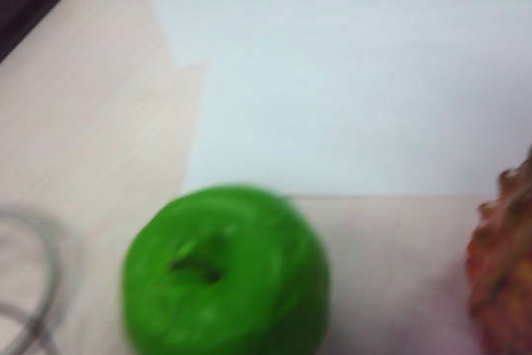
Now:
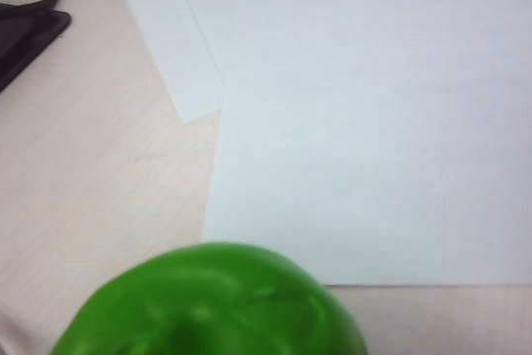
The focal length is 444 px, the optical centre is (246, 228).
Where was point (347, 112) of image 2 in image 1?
[305, 68]
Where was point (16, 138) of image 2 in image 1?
[40, 77]
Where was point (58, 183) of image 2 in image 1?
[77, 116]
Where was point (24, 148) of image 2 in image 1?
[48, 86]
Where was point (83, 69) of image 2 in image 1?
[94, 19]
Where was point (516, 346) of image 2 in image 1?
[394, 237]
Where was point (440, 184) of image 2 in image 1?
[364, 127]
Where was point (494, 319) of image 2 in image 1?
[383, 220]
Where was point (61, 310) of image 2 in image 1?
[85, 210]
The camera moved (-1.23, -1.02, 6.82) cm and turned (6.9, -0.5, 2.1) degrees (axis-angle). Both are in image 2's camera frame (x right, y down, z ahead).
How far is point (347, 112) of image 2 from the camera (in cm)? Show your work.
Match in image 1: (305, 68)
Lens distortion: small
Without the rotation = (305, 68) rotated by (-6.9, 0.5, -2.1) degrees = (302, 124)
Disparity in x = 302 - 347 = -45 px
Pixels from centre = 302 - 246 = 56 px
Depth = (focal length * move right - pixels from centre * move ahead) / disparity = (444 * (-1.23) - 56 * 6.82) / (-45) = (-546.12 - 381.92) / (-45) = -928.04 / (-45) = 20.6 cm
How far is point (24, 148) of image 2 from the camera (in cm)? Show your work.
Match in image 1: (48, 86)
Lens distortion: small
Without the rotation = (48, 86) rotated by (-6.9, 0.5, -2.1) degrees = (54, 150)
Disparity in x = 54 - 24 = 30 px
Pixels from centre = 54 - 246 = -192 px
Depth = (focal length * move right - pixels from centre * move ahead) / disparity = (444 * (-1.23) - (-192) * 6.82) / 30 = (-546.12 - (-1309.44)) / 30 = 763.32 / 30 = 25.4 cm
